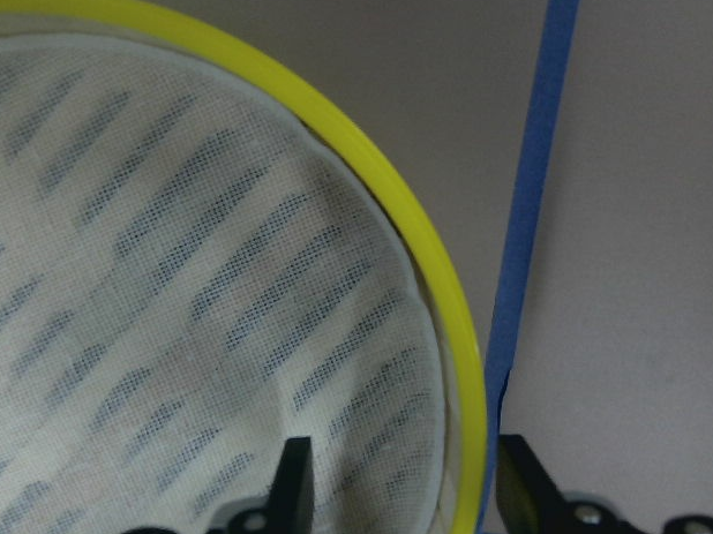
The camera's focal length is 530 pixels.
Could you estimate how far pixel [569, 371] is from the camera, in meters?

Roughly 0.188 meters.

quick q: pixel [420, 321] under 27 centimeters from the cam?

Yes.

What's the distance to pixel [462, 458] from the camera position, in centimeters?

Roughly 13.9 centimeters.

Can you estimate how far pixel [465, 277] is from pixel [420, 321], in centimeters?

Roughly 3.4 centimeters.

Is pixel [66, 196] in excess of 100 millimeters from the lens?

Yes.

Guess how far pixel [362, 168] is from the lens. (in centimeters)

Roughly 14.8 centimeters.

